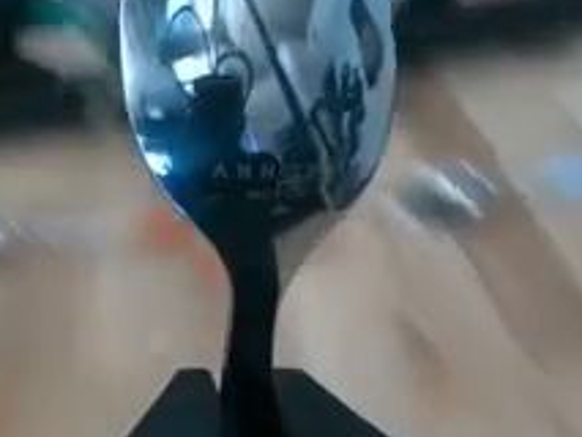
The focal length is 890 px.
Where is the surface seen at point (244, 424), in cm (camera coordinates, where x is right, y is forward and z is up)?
(-0.5, 9.2, -2.2)

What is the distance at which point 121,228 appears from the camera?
0.512m

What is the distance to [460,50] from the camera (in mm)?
650

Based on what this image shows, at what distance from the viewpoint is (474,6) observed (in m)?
0.668

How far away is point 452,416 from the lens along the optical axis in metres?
0.372

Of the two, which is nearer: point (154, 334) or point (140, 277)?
point (154, 334)

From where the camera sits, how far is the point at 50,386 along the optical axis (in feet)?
1.333

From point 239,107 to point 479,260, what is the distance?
378 millimetres

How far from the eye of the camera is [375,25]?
0.101 m

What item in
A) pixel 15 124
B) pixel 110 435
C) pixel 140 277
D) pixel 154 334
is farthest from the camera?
pixel 15 124

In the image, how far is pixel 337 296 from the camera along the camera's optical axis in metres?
0.443

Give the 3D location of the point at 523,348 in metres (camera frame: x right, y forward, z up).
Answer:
(0.099, 0.401, -0.057)

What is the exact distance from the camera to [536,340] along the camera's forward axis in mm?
405

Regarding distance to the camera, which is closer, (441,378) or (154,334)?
(441,378)

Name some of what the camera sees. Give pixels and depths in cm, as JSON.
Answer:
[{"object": "blue-handled spoon", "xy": [252, 23], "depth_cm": 9.2}]

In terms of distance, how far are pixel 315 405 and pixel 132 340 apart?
0.347 meters

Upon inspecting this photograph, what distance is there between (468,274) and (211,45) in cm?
37.0

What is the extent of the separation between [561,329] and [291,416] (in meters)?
0.341
